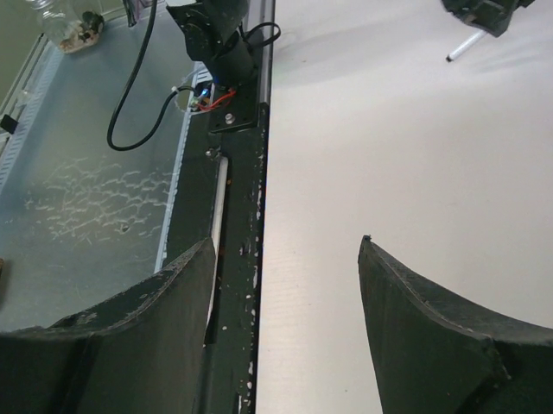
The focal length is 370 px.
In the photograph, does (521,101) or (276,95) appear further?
(276,95)

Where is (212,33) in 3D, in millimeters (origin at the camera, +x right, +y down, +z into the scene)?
(-76, -207, 445)

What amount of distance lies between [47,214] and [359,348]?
48.0cm

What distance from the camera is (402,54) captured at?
47.4 centimetres

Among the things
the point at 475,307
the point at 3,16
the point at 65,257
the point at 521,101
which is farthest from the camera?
the point at 3,16

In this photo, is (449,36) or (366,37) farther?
(366,37)

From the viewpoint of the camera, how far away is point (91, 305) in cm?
44.4

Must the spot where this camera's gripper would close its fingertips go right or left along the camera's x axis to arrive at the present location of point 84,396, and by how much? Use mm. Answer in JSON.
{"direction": "left", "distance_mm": 34}

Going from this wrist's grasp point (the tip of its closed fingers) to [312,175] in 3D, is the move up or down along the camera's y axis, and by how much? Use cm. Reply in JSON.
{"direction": "up", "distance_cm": 5.3}

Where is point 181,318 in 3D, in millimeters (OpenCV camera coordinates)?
(-26, 30, 101)

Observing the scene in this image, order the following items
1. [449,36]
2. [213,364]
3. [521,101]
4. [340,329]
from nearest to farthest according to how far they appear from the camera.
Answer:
[340,329] < [213,364] < [521,101] < [449,36]

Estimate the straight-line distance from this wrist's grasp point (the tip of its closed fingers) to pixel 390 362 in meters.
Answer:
0.061

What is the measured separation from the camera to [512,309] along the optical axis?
29.8 cm

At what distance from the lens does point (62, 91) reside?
71.4 cm

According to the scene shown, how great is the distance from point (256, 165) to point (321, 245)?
5.58 inches

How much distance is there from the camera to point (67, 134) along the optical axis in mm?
638

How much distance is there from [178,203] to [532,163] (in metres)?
0.394

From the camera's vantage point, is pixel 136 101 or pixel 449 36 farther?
pixel 136 101

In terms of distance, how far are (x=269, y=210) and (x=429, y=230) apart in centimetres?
17.4

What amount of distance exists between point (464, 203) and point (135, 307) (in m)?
0.345

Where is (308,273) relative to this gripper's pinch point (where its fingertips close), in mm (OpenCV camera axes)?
(29, 50, 225)

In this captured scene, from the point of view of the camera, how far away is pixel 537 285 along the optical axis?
0.300 m

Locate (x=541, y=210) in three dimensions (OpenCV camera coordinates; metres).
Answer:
(0.240, 0.004, 0.326)

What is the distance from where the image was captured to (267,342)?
0.355 meters

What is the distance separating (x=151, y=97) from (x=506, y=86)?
0.503 m

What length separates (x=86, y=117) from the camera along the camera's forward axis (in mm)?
642

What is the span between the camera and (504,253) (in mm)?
320
